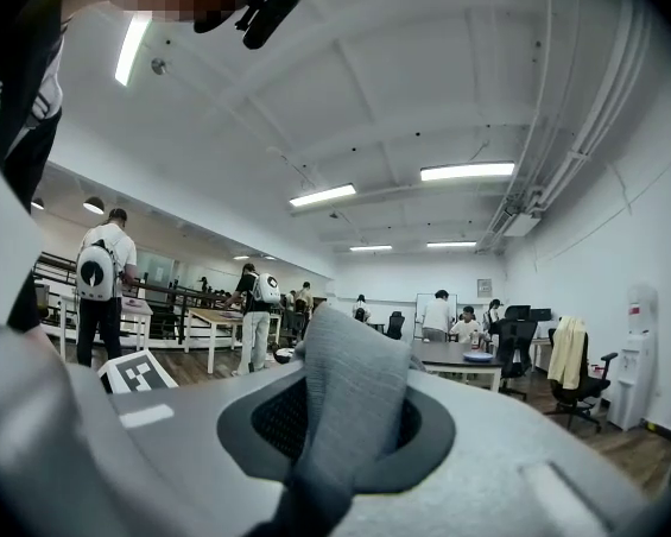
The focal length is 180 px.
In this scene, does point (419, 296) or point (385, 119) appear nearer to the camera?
point (385, 119)

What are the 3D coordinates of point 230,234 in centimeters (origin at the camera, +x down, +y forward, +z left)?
(-65.9, 320.6, 203.2)

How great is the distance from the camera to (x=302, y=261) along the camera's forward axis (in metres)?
5.073

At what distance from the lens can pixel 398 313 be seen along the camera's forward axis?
16.078 ft

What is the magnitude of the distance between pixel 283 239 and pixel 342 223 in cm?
166.2

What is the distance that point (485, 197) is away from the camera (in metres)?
2.810

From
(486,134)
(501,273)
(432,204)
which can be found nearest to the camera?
(486,134)

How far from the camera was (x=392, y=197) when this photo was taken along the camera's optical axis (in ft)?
10.738

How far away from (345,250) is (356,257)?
49.6 centimetres

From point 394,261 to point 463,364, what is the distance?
4537mm

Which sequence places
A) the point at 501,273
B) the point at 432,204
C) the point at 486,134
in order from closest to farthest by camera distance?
the point at 486,134
the point at 432,204
the point at 501,273

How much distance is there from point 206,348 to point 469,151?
5.421 m

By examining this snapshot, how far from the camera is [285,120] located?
2.255 meters

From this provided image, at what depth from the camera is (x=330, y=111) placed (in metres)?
2.070

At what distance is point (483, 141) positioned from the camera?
184.8 cm

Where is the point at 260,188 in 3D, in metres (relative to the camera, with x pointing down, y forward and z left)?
(-1.846, 3.796, 1.730)

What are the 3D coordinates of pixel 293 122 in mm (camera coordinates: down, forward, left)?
(-2225, 2287, 652)

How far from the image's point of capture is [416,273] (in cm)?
506.6

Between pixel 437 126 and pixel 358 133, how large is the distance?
1161 millimetres

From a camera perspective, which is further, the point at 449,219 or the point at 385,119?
the point at 449,219

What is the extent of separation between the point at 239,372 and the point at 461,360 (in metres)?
2.469

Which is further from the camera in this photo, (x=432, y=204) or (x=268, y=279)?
(x=432, y=204)

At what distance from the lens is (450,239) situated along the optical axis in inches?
170.93
